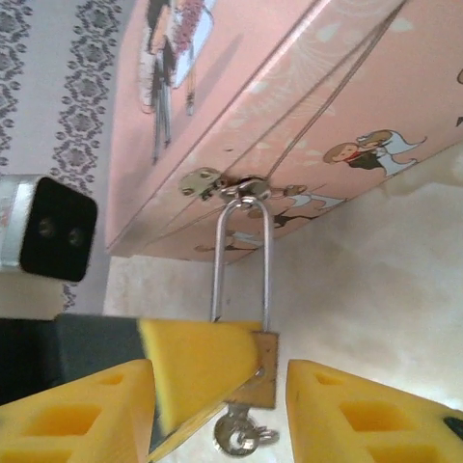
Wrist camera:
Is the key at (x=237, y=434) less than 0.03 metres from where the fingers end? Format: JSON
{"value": false}
